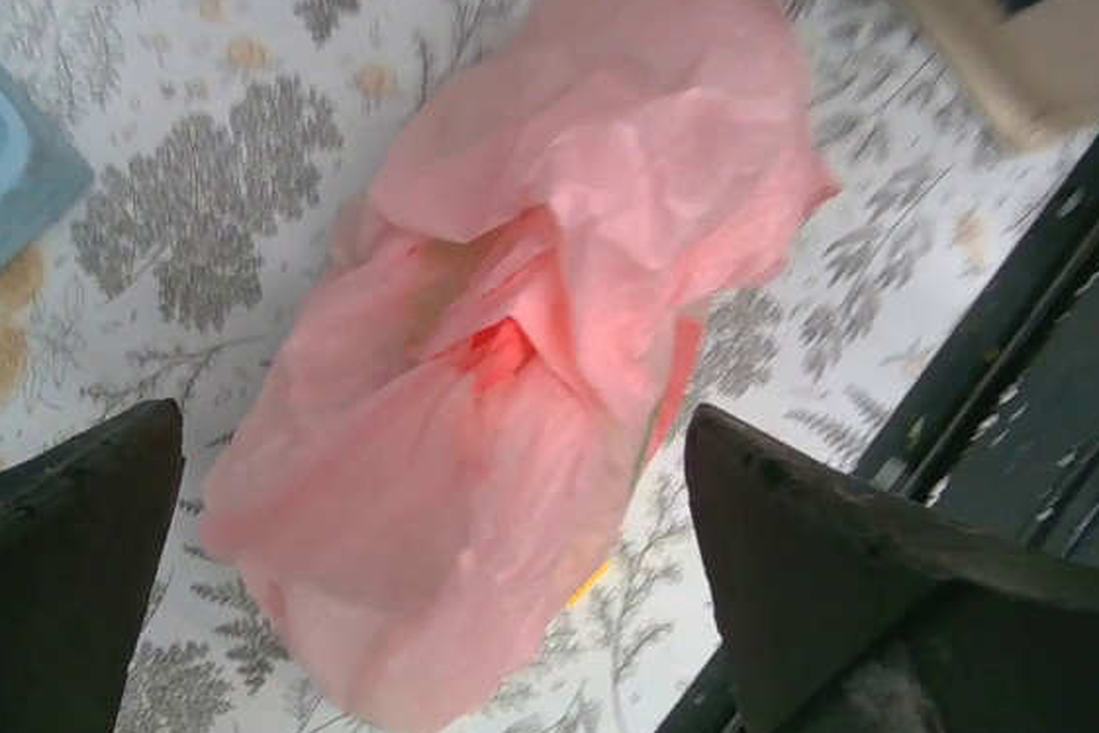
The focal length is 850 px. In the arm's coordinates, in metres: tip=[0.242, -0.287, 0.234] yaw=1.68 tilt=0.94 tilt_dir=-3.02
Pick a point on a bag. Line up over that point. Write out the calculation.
Bag: pixel (486, 481)
Spot straight below the gripper: (435, 404)
Gap right in the image: about 0.014 m
Gap up in the image: about -0.022 m
Image right, in the arm's axes = (cos(yaw), sin(yaw)) = (cos(1.68), sin(1.68)) = (-0.109, 0.994)
Image up, in the arm's axes = (-sin(yaw), cos(yaw)) = (-0.994, -0.109)
Move = gap right * image right + gap up * image up = 0.014 * (-0.109, 0.994) + (-0.022) * (-0.994, -0.109) = (0.020, 0.016) m
New position = tip + move = (0.242, -0.287) + (0.020, 0.016) = (0.262, -0.271) m
Distance to move = sqrt(0.020^2 + 0.016^2) = 0.026 m
Lined up before moving (within 0.02 m)? 0.026 >= 0.02, so no
